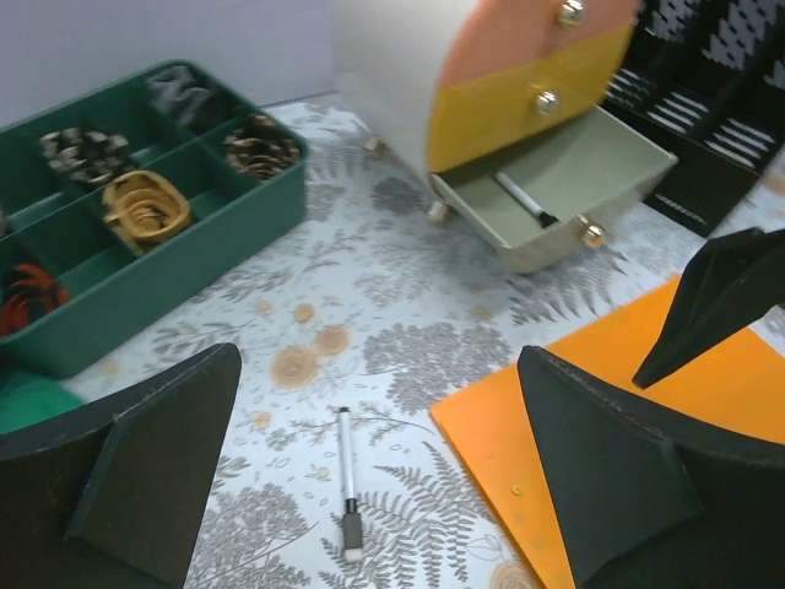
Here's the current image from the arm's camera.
**Were the gold knob located at (548, 103) swapped with the orange folder located at (729, 387), would the gold knob located at (548, 103) move toward the right side of the frame?**
yes

**Seen from the camera, would moving leftward make the gripper's sideways miss of the orange folder located at (729, 387) worse?**
yes

**For someone standing in front of the camera and facing it, is the gold knob located at (548, 103) to their left or right?**
left

